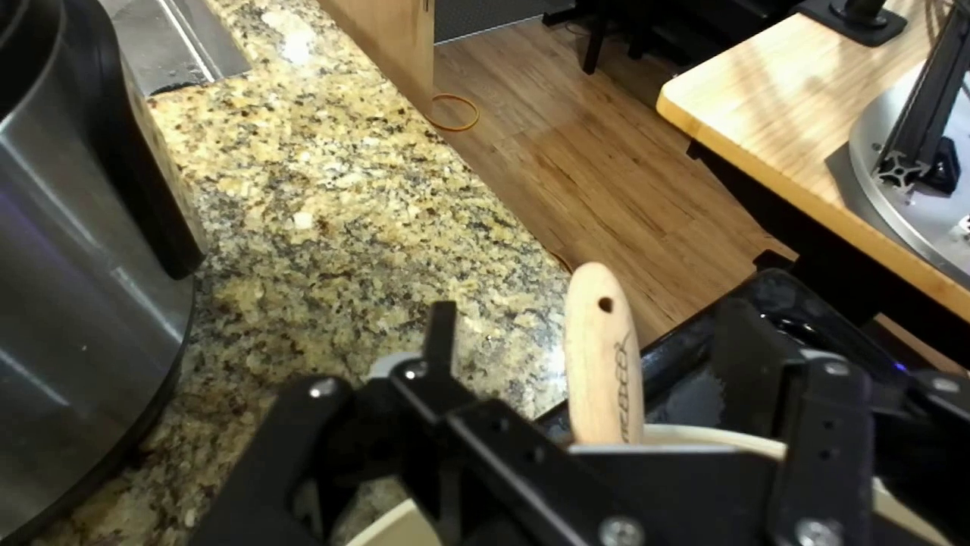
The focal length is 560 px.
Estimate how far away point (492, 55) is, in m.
2.070
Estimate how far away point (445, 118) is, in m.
1.815
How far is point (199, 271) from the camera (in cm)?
34.1
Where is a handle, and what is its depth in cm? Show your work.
Location: (604, 376)
Edges: (565, 356), (638, 351)
Span in the image = √((638 - 565)² + (356 - 351)²) = 73 px
Real span ≈ 2.1 cm
Distance = focal length · real span / span in the image = 560 · 2.1 / 73 = 16.1 cm
